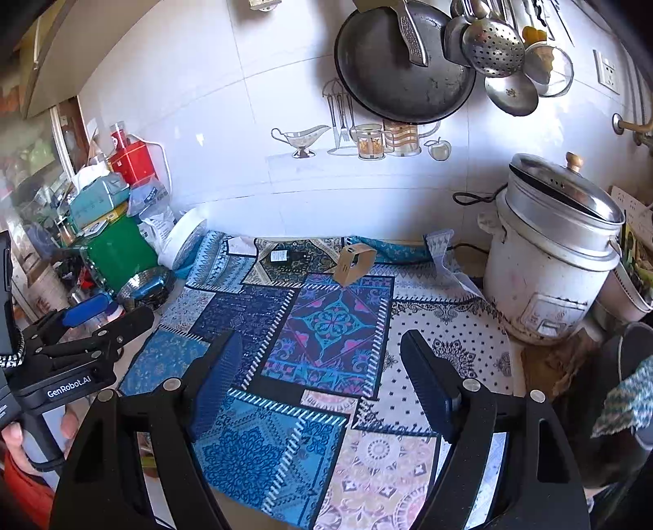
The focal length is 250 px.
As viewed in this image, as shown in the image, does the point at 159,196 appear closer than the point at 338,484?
No

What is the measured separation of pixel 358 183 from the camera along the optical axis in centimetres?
49.3

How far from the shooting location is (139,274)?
58.2cm

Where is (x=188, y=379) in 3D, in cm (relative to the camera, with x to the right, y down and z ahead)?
(-4.5, 3.8, 7.2)

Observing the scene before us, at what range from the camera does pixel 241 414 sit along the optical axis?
33.5 cm

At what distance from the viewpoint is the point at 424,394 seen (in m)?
0.079

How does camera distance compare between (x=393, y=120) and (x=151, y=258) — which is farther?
(x=151, y=258)

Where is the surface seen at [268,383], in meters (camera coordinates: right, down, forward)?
(-0.083, 0.186, 0.374)

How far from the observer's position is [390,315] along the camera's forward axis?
442 millimetres

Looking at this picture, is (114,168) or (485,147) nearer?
(485,147)

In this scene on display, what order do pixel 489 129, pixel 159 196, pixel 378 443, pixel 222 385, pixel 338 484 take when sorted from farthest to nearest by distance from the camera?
1. pixel 159 196
2. pixel 489 129
3. pixel 378 443
4. pixel 338 484
5. pixel 222 385

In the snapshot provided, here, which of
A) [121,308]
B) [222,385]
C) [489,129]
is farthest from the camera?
[121,308]

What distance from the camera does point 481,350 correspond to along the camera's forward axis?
1.110 ft

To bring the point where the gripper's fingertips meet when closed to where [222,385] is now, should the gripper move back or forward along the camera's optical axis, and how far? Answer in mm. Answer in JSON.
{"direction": "back", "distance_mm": 46}

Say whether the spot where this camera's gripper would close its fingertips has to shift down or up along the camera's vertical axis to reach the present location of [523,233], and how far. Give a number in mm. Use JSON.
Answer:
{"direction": "up", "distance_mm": 85}

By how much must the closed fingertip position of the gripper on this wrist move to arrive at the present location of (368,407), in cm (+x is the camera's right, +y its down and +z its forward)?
(6.9, 16.0, 18.7)

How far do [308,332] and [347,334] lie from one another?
0.071 metres

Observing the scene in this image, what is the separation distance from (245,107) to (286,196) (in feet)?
0.763

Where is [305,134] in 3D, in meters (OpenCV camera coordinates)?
(-0.029, -0.273, 0.456)

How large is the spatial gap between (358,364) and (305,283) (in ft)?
0.776

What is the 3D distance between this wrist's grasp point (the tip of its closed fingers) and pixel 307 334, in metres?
0.326

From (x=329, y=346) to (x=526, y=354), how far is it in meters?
0.349

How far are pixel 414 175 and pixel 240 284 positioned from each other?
18.26 inches

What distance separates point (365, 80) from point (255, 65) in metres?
0.248

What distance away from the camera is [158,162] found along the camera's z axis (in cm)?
59.5

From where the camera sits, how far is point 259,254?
25.90 inches

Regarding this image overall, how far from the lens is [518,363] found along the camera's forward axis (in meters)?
0.294
